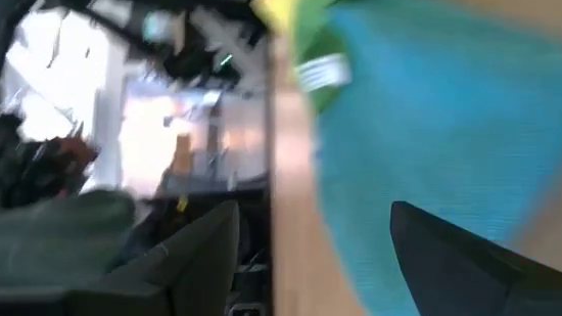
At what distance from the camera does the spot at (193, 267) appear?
6.9 centimeters
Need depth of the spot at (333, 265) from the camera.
26.9 centimeters
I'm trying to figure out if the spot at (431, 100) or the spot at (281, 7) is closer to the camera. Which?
the spot at (431, 100)
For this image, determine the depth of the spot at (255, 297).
43.6 centimeters
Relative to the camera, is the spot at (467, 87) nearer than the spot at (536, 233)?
no
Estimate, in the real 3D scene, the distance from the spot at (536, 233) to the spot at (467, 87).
6.2 centimeters
